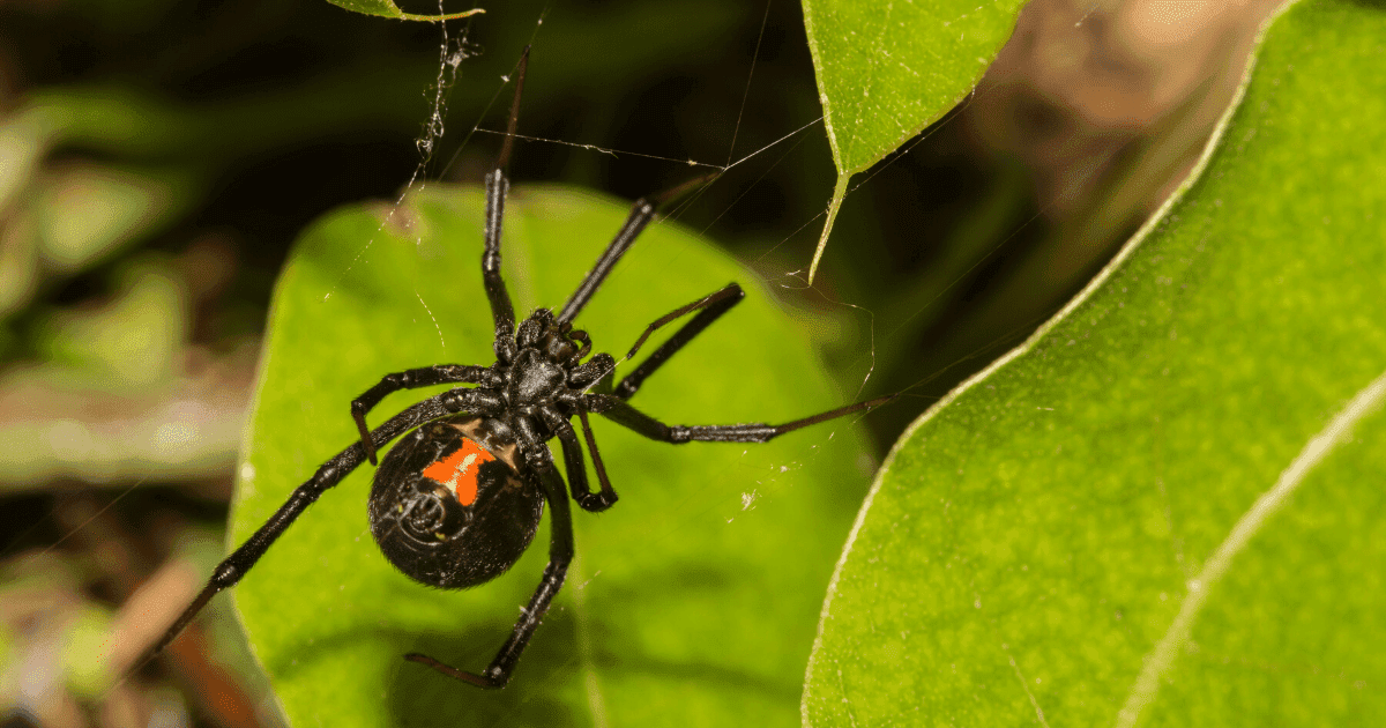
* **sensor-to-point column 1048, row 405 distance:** 1.8 inches.
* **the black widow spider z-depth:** 2.2 inches.
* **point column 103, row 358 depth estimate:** 3.0 inches.
